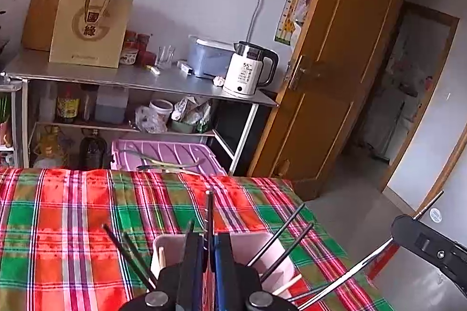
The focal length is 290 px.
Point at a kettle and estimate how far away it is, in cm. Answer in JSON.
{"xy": [246, 63], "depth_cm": 121.9}
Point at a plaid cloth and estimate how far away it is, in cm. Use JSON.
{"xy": [18, 252], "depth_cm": 35.1}
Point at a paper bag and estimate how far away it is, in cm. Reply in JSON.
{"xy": [90, 39], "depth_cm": 107.3}
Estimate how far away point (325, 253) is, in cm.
55.4
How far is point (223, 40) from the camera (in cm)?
157.8
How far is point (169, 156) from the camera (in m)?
1.467
